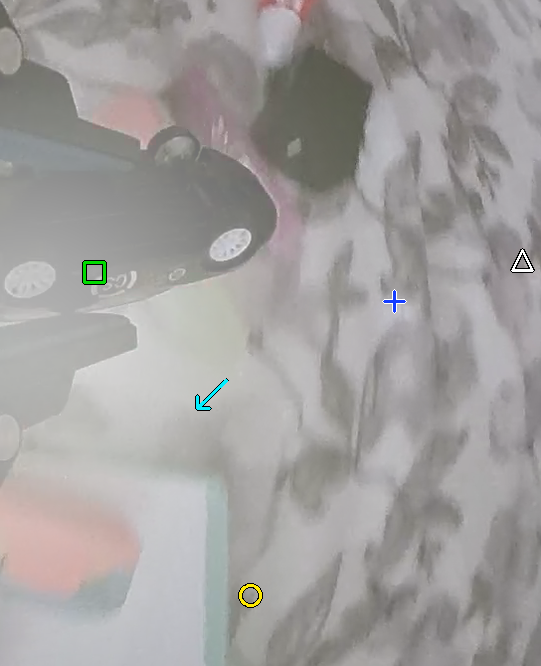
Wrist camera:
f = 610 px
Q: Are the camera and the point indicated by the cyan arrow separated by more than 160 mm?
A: yes
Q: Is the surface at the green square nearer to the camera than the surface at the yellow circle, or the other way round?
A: the surface at the green square
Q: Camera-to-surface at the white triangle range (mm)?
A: 334 mm
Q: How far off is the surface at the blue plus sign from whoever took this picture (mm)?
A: 281 mm
